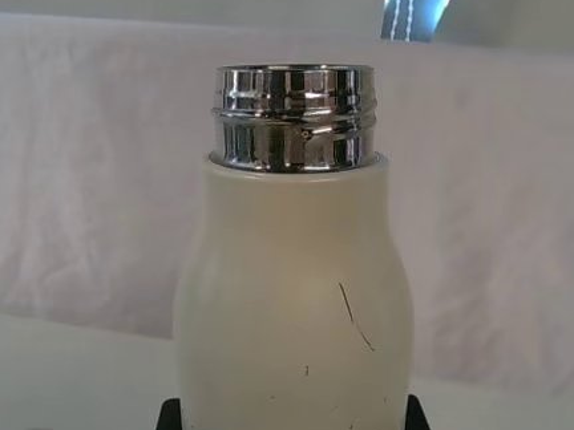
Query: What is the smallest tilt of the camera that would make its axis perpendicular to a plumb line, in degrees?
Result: Approx. 13 deg
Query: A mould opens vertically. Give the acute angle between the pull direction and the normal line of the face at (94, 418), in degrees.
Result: Approx. 0 deg
